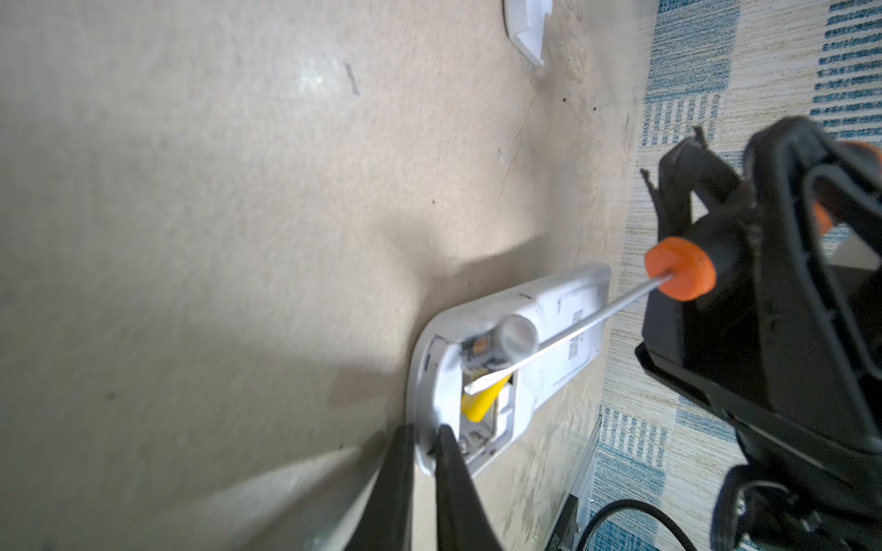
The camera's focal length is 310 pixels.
Query: If a laser dot intended for the orange-and-black screwdriver at (681,274) fell on the yellow battery at (478,407), would the dot be off to the right or left of where it should be?
Result: left
Query: If your gaze crosses the photo side to side and lands on the orange-and-black screwdriver at (681,274) earlier than the yellow battery at (478,407), which edge is it heading toward, right or left?
Result: left
Query: Tearing strips off a print of this image starting at its bottom, which of the yellow battery at (478,407) or the orange-and-black screwdriver at (681,274) is torn away first?
Result: the yellow battery
Query: In top-left-origin pixel coordinates, would checking whether the y of the orange-and-black screwdriver at (681,274) exceeds the y of the yellow battery at (478,407) return true?
Result: no
